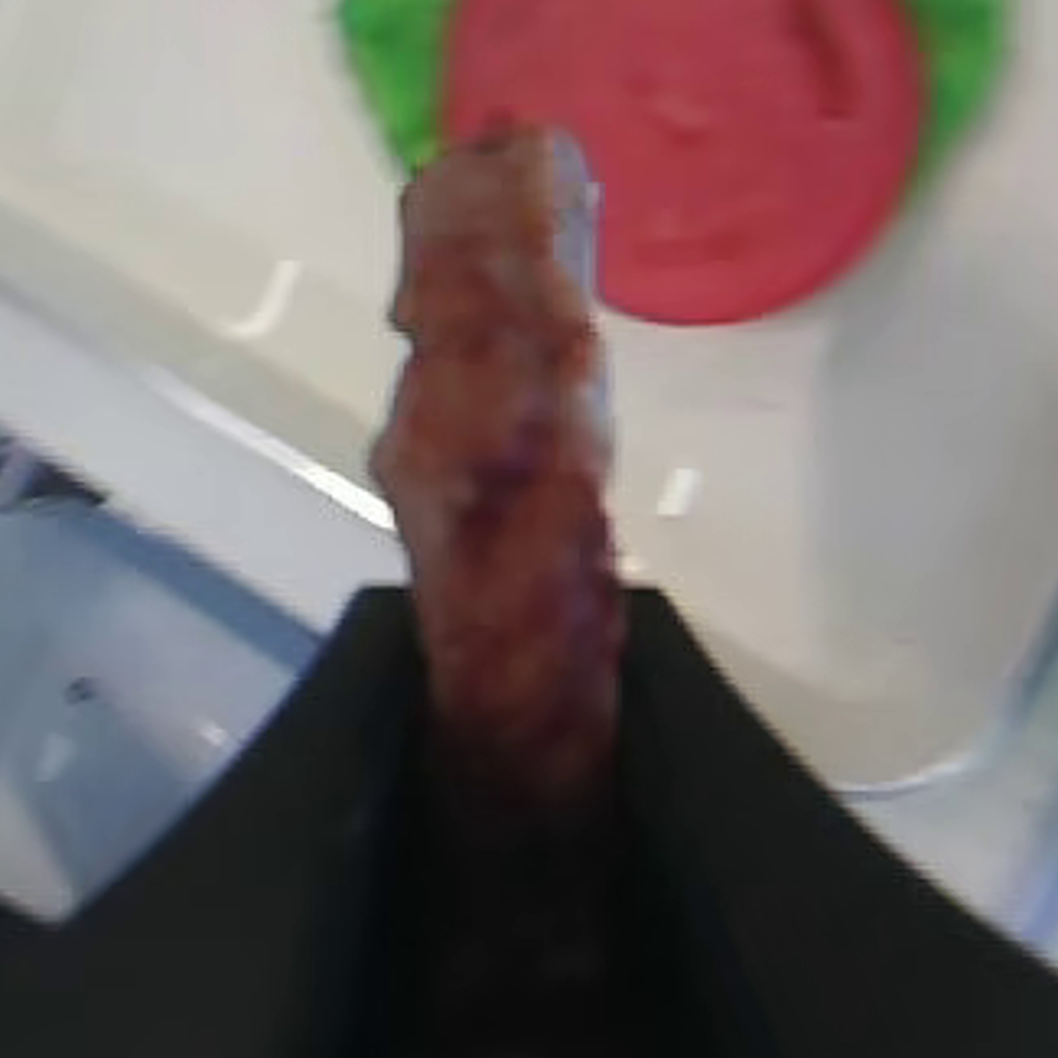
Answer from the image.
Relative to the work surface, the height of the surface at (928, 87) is 1.8 centimeters.
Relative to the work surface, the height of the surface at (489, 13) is 2.8 centimeters.
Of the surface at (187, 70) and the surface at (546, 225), the surface at (546, 225) is higher.
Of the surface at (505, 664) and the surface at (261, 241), the surface at (261, 241) is lower.
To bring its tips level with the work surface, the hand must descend 18.5 centimeters.
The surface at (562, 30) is 2.7 centimeters above the work surface.
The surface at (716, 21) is 2.6 centimeters above the work surface.
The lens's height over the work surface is 30.0 centimeters.
